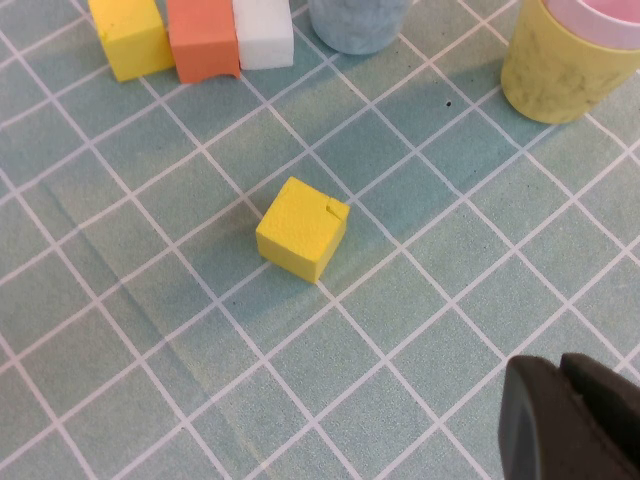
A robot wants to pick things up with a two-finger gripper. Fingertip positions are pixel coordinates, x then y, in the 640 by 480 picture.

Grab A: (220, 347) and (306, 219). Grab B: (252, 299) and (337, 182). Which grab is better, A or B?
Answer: B

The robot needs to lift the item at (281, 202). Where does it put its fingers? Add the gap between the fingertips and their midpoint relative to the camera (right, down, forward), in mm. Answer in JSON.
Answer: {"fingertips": [[257, 216], [350, 266]], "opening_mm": 60, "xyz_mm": [-10, -4, 338]}

